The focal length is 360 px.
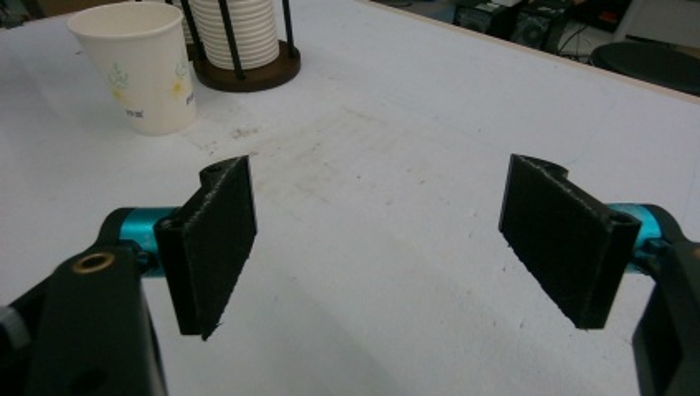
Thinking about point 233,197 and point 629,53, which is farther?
point 629,53

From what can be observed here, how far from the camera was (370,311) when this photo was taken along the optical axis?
0.181 meters

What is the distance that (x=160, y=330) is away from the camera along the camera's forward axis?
17.1 centimetres

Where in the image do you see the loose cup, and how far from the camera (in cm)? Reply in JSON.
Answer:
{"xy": [136, 70], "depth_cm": 24.4}

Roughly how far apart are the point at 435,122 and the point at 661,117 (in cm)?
20.8

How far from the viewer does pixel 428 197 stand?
9.49 inches

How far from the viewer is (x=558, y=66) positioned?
0.392 m

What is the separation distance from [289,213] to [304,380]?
0.332ft

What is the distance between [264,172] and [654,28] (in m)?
1.865

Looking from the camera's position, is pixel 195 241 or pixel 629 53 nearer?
pixel 195 241

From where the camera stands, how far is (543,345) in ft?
0.559

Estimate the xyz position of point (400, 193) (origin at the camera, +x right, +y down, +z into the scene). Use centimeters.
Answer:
(3.4, -0.2, 24.2)

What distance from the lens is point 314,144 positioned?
0.921 feet

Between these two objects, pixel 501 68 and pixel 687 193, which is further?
pixel 501 68

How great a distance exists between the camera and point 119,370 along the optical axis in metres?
0.046

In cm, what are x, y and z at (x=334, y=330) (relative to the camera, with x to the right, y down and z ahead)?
(-0.7, 6.5, 17.3)

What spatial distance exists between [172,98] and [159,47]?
3.9 cm

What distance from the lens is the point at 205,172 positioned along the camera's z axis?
98mm
